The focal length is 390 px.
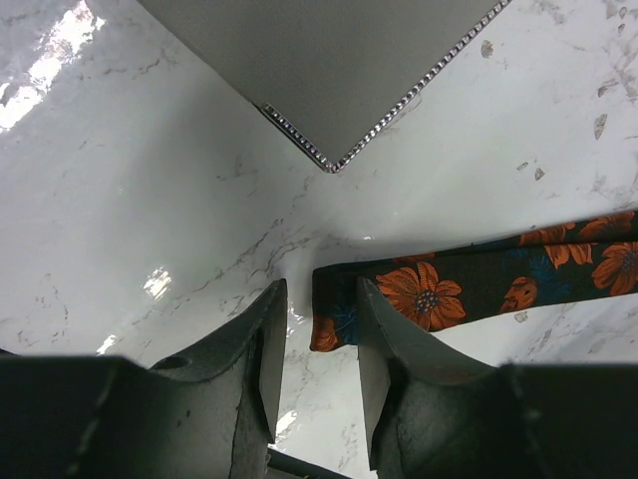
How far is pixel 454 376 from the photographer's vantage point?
64mm

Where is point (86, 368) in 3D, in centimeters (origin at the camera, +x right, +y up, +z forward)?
(-2.0, -1.1, 3.3)

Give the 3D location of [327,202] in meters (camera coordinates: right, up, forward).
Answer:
(0.001, 0.014, 0.142)

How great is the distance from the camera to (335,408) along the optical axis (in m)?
0.199

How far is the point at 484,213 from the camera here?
170 mm

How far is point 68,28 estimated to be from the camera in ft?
0.312

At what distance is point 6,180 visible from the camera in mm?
106

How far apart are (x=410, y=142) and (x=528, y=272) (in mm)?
90

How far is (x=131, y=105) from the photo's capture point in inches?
4.22

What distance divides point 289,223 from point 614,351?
26.8cm

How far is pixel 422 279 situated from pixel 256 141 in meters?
0.087

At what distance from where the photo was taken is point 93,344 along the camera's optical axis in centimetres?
13.7

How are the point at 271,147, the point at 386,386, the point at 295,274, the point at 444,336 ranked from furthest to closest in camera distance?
the point at 444,336
the point at 295,274
the point at 271,147
the point at 386,386

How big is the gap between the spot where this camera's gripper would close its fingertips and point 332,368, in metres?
0.054

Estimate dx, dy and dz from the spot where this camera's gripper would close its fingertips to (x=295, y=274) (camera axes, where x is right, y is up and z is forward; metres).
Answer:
(-0.010, 0.006, 0.003)

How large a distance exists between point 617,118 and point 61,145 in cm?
21.3

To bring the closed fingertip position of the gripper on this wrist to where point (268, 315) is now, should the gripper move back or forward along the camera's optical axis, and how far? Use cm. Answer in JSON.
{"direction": "back", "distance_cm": 4.5}

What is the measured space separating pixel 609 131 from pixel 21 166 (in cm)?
22.2

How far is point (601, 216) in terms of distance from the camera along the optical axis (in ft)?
0.650

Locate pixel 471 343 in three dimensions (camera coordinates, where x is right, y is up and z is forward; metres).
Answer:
(0.080, -0.056, 0.211)

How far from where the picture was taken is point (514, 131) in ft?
0.508

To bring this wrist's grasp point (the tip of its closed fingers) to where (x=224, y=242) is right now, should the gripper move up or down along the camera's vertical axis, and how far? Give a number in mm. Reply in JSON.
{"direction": "up", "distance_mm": 18}

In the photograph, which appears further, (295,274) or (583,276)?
(583,276)

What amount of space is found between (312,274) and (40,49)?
0.107 metres

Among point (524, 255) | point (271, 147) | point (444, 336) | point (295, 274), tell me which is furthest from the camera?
point (444, 336)

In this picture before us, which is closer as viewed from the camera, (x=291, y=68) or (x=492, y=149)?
(x=291, y=68)

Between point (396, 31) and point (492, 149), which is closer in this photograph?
point (396, 31)
